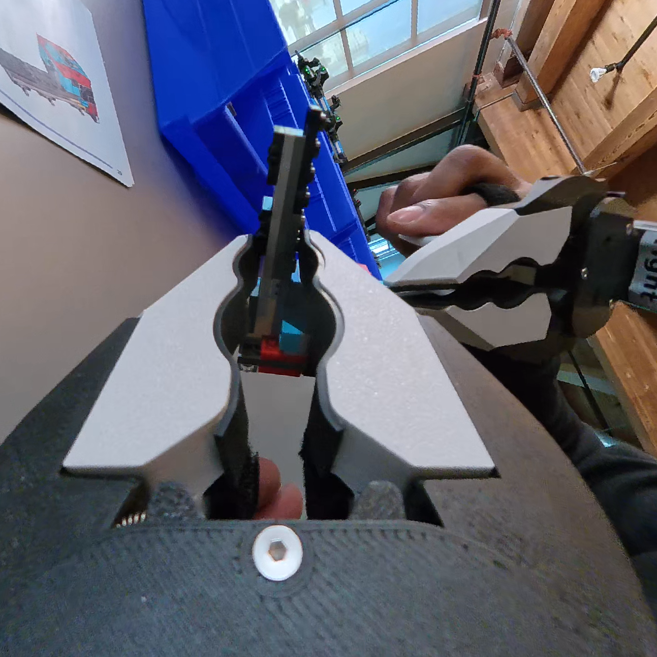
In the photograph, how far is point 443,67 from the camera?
14.733 feet

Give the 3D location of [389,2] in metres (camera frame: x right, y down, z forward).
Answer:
(0.534, -2.881, 3.353)

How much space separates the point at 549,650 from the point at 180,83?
320 millimetres

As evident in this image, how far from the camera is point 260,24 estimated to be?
24.2cm

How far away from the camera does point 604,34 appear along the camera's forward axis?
3.626 m

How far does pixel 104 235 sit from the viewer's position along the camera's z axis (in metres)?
0.167

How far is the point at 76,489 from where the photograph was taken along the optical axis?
0.197 feet

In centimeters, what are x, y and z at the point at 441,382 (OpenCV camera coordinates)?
(2.1, 0.9, 8.3)

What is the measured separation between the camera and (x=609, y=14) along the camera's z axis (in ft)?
11.359

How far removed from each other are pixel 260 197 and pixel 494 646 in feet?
1.037

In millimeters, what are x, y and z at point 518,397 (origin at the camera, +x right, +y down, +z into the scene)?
(152, 51, 370)

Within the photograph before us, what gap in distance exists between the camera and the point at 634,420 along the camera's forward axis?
469.3 cm

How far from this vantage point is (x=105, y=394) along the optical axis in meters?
0.073

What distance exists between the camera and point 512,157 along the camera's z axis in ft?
16.258
